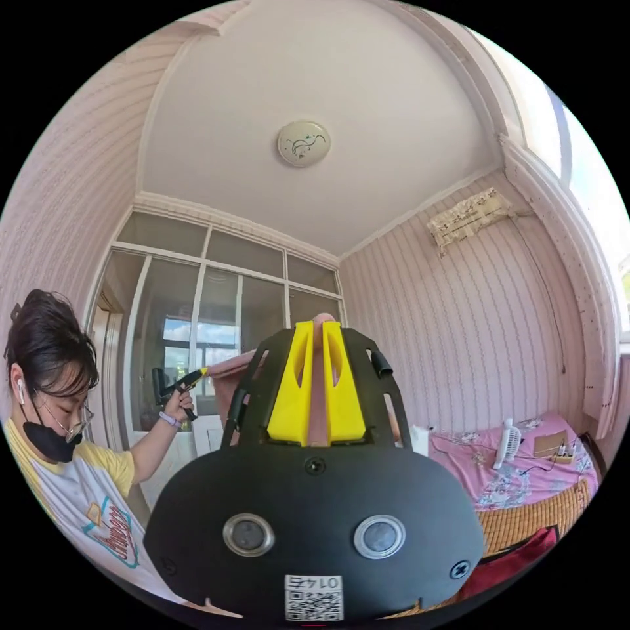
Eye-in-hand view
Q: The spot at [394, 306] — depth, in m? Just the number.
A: 2.279
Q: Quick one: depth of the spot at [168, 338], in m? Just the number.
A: 1.394
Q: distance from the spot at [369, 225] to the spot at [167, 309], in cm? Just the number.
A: 274.4
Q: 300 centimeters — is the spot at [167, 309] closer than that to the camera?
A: Yep.
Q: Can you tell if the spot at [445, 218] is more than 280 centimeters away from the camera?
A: Nope.
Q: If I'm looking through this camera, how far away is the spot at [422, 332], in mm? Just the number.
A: 1942
